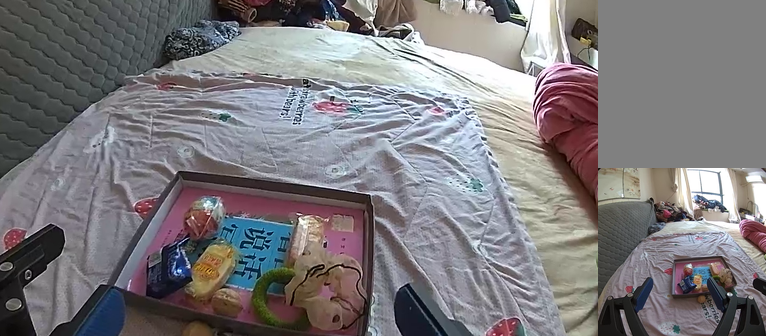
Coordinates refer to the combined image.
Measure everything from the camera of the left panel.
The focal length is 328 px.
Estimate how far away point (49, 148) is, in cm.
63.5
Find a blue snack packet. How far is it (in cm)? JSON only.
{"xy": [168, 266], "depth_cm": 36.7}
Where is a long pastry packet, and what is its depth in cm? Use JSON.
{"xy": [306, 237], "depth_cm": 40.9}
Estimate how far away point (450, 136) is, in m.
0.627
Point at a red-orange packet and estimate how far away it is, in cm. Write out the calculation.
Position in the image: (204, 215)
Opposite edges: (187, 210), (220, 225)
Span in pixels = √((220 − 187)² + (225 − 210)²) = 36 px
True span ≈ 4.7 cm
Depth = focal length × true span / span in pixels = 328 × 4.7 / 36 = 42.8 cm
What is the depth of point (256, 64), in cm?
104.0
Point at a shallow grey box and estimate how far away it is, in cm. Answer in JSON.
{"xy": [276, 188], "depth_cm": 50.0}
